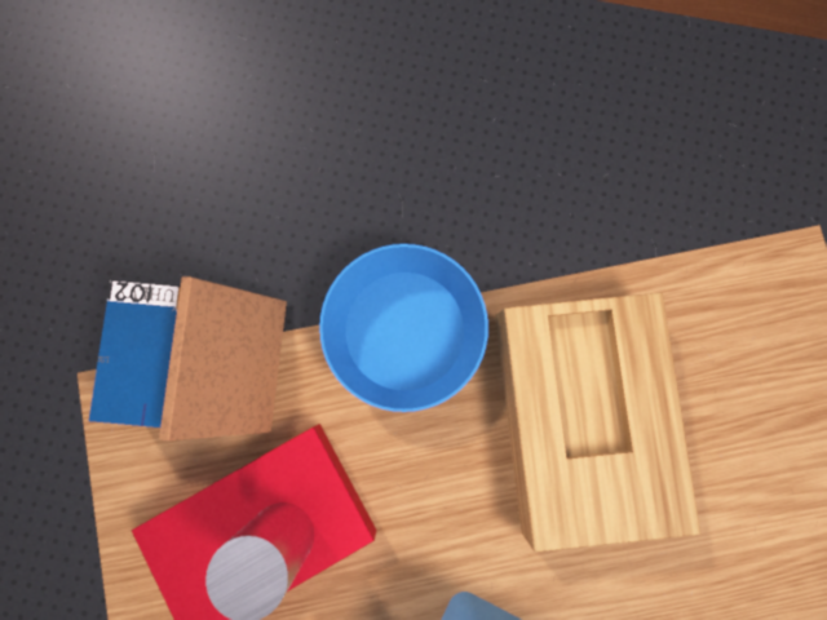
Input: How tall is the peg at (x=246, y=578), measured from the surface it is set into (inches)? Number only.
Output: 2.4
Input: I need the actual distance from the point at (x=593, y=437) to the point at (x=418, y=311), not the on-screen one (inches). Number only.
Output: 4.6
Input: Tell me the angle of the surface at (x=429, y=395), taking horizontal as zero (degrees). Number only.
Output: 72
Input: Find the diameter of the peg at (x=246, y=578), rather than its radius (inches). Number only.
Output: 1.3
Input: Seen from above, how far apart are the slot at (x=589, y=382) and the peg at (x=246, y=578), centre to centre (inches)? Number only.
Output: 7.0
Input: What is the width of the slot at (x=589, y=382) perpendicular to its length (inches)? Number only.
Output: 1.3
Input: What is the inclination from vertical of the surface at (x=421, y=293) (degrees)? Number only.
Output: 90
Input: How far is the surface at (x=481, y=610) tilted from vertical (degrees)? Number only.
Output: 0
